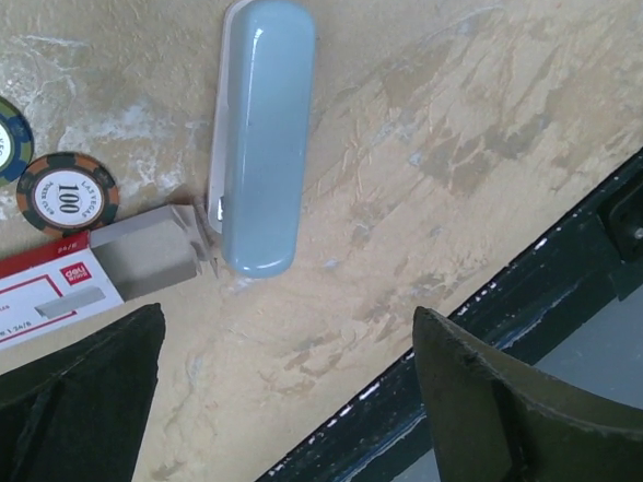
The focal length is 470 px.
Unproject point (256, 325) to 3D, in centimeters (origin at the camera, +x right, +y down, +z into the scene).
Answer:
(-3.9, 5.0, 27.7)

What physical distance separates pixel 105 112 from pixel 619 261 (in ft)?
1.210

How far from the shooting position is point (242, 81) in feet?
0.545

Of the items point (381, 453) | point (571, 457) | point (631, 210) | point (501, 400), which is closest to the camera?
point (571, 457)

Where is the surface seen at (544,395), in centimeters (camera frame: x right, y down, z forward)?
(3.8, 2.6, 8.1)

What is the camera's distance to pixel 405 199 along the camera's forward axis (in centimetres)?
26.9

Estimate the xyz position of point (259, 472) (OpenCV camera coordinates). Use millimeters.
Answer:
(-47, 174, 352)

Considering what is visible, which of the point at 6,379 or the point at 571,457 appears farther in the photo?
the point at 6,379

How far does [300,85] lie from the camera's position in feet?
0.559

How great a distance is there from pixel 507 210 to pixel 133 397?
25.6 centimetres

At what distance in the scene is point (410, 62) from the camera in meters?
0.228

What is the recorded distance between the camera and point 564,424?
63 millimetres

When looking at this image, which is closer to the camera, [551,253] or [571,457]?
[571,457]

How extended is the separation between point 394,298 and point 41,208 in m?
0.207

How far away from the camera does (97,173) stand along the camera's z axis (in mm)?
199

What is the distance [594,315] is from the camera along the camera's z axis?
0.390m

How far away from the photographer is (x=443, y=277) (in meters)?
0.314

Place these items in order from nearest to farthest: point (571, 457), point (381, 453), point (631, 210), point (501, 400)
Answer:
point (571, 457), point (501, 400), point (631, 210), point (381, 453)

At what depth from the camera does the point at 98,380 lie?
0.327ft

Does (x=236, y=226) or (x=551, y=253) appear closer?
(x=236, y=226)

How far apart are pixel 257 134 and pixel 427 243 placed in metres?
0.156

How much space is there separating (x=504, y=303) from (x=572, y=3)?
0.646 ft
